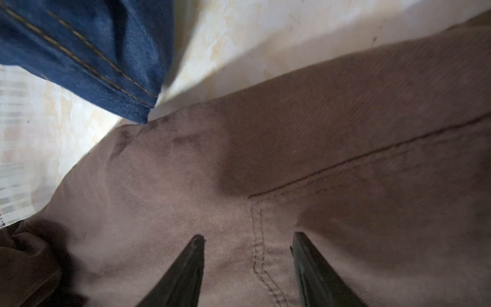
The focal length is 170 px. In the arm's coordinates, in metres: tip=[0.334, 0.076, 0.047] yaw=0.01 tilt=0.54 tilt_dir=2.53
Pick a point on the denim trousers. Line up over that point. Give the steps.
Denim trousers: pixel (96, 46)
Going straight down, the gripper lands at: (260, 228)
Error right in the picture ≈ -0.057 m
Error up in the picture ≈ 0.096 m
Picture right, in the arm's axes = (cos(yaw), sin(yaw)) = (cos(0.01), sin(0.01)) = (1.000, 0.010)
Picture up, in the arm's axes = (-sin(yaw), cos(yaw)) = (-0.010, 1.000)
Move = error right · picture right + error up · picture up = -0.057 · (1.000, 0.010) + 0.096 · (-0.010, 1.000) = (-0.058, 0.095) m
Goal = tip + move = (0.334, 0.076) + (-0.058, 0.095) = (0.276, 0.171) m
Distance to move = √((-0.058)² + 0.095²) = 0.111 m
Lined up already (within 0.02 m)? 0.111 ≥ 0.02, so no
